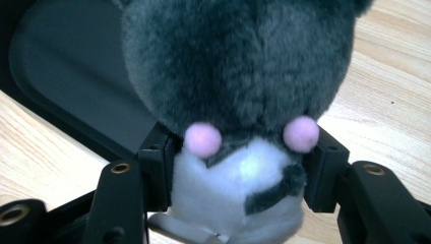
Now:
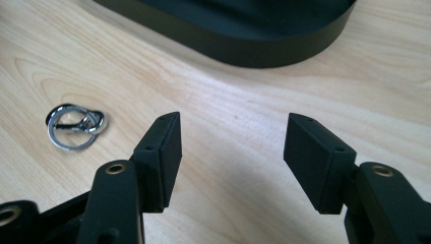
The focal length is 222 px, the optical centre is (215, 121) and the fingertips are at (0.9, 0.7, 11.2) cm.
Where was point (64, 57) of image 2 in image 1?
[12, 169]
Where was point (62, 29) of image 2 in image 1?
[4, 135]
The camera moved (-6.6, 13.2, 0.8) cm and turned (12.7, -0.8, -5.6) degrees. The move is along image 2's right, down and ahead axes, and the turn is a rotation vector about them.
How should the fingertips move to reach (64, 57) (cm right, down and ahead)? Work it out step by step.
In image 1: (12, 169)
Lens distortion: small
Without the rotation = (12, 169) rotated by (-12.7, 0.8, 5.6) degrees = (-2, 201)
Disparity in y = 201 - 57 = 144 px
Pixels from centre = 201 - 121 = 80 px
Depth = (focal length × move down - pixels from centre × move ahead) / disparity = (222 × 13.2 - 80 × 0.8) / 144 = (2930.4 - 64) / 144 = 2866.4 / 144 = 19.9 cm
Right of the camera ≈ -13.7 cm
Down from the camera ≈ -5.8 cm
From the fingertips = (right, down, depth) - fingertips = (-13.7, -5.8, 19.9) - (0.9, 0.7, 11.2) = (-14.6, -6.5, 8.7) cm
Between the fingers? no
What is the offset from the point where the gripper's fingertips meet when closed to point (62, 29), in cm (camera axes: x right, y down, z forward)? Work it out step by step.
In image 1: (4, 135)
Lens distortion: small
Without the rotation = (4, 135) rotated by (-12.7, 0.8, 5.6) degrees = (1, 164)
Disparity in y = 164 - 29 = 135 px
Pixels from centre = 164 - 121 = 43 px
Depth = (focal length × move down - pixels from centre × move ahead) / disparity = (222 × 13.2 - 43 × 0.8) / 135 = (2930.4 - 34.4) / 135 = 2896 / 135 = 21.5 cm
Right of the camera ≈ -15.0 cm
Down from the camera ≈ -9.0 cm
From the fingertips = (right, down, depth) - fingertips = (-15.0, -9.0, 21.5) - (0.9, 0.7, 11.2) = (-15.9, -9.7, 10.3) cm
Between the fingers? no
